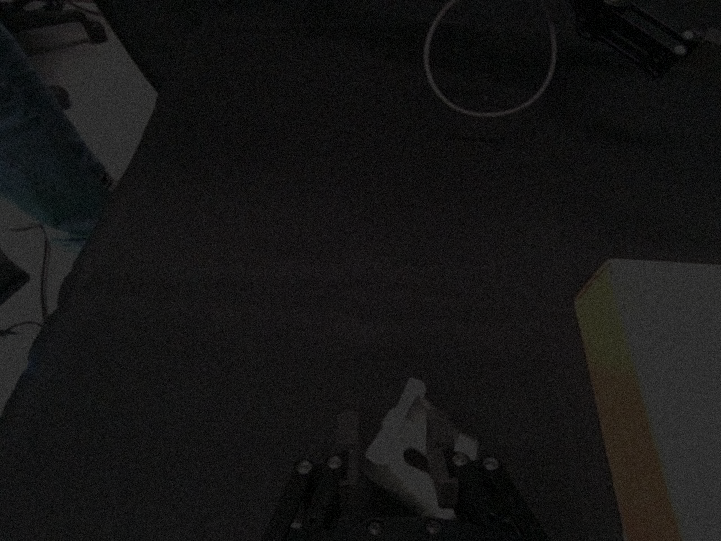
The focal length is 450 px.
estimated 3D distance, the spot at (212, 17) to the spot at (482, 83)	23.8 cm
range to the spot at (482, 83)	34.3 cm
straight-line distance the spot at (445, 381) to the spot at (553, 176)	16.6 cm
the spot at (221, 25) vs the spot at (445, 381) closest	The spot at (445, 381)
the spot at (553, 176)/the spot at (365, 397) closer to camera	The spot at (365, 397)
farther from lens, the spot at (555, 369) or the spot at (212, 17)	The spot at (212, 17)
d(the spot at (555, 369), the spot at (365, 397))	9.8 cm
